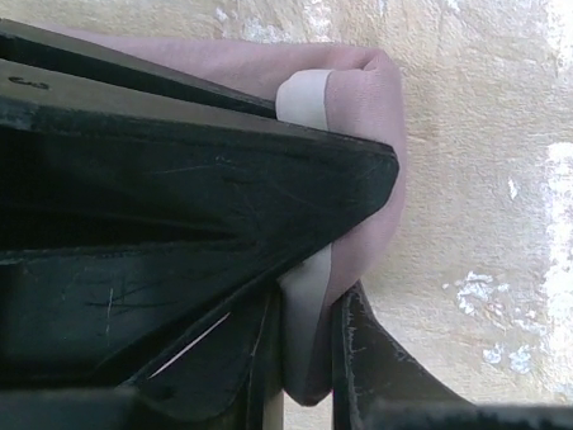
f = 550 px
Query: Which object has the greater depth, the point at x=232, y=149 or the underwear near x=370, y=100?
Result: The underwear near x=370, y=100
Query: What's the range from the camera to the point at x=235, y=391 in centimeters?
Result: About 7.4cm
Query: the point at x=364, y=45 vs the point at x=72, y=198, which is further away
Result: The point at x=364, y=45
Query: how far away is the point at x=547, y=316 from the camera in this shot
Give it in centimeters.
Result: About 14.8cm
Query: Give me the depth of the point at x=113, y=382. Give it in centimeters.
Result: About 10.8cm
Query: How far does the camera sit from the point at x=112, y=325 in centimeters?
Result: About 10.4cm
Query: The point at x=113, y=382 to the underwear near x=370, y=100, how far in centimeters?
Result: About 8.0cm
